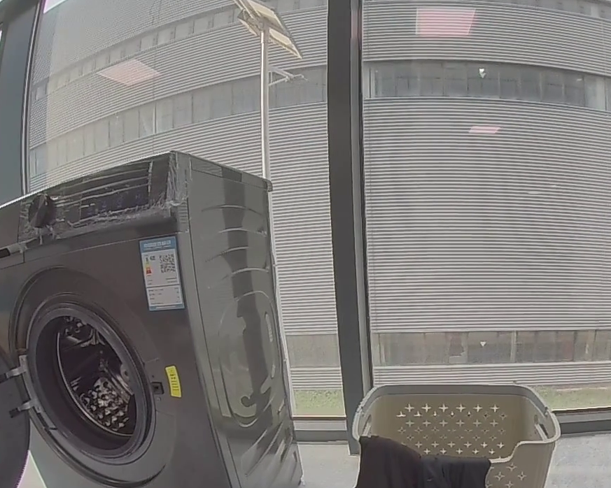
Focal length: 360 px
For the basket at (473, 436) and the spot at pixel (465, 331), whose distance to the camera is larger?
The spot at pixel (465, 331)
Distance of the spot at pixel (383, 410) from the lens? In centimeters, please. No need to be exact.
75 cm
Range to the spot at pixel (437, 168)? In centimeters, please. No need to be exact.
110 cm
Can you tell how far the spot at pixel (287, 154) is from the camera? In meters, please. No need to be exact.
1.21 m
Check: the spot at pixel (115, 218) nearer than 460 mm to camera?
No
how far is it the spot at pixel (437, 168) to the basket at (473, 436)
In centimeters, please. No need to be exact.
79 cm
